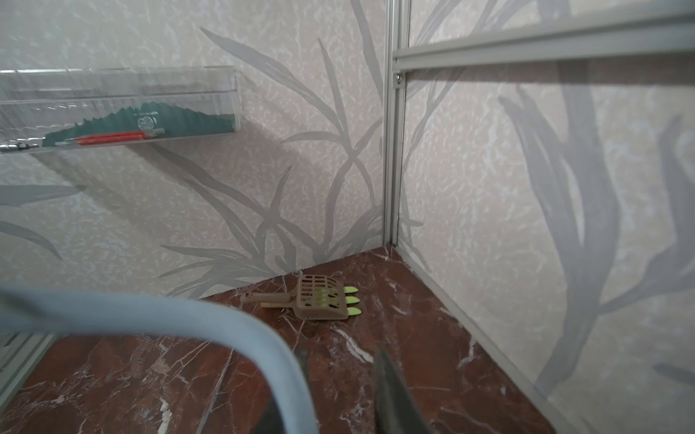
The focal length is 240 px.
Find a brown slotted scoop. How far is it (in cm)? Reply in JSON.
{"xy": [317, 300], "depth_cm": 44.4}
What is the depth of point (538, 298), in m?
0.328
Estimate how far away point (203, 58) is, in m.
0.398
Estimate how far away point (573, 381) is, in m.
0.304
